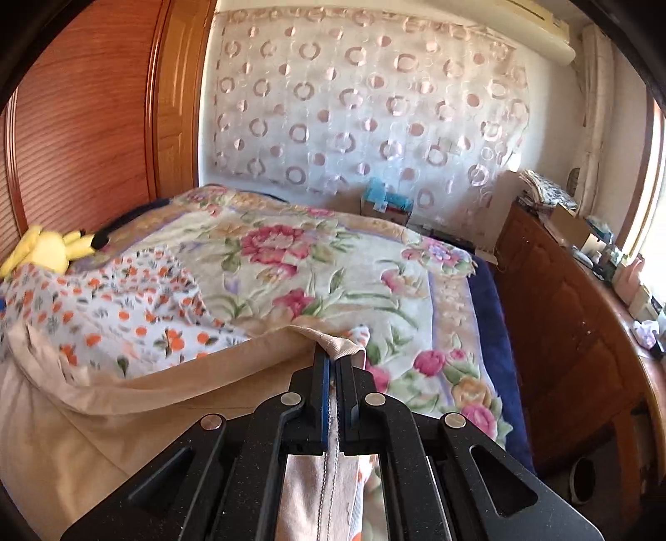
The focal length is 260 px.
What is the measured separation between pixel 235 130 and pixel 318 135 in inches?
25.26

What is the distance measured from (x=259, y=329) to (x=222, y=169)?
1.724 meters

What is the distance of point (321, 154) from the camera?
158.3 centimetres

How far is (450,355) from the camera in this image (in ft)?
2.003

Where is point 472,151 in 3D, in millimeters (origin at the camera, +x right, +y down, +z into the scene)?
(882, -828, 1293)

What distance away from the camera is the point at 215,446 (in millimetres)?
54

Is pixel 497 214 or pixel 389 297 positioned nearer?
pixel 389 297

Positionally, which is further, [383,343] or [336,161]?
[336,161]

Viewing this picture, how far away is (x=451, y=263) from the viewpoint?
0.971m

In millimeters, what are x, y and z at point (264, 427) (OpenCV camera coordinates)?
(-18, 40, 62)

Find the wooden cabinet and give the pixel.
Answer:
(562,332)

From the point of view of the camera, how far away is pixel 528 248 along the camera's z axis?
3.875ft

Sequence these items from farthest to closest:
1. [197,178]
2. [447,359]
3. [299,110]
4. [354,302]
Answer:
[197,178]
[299,110]
[354,302]
[447,359]

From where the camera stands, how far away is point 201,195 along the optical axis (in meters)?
1.084

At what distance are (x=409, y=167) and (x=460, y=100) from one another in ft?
1.922

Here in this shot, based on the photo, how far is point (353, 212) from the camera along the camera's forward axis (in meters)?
1.769

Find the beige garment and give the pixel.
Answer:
(124, 399)

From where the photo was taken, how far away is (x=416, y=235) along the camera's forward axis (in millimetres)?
1085

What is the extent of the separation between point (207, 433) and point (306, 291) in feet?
2.163
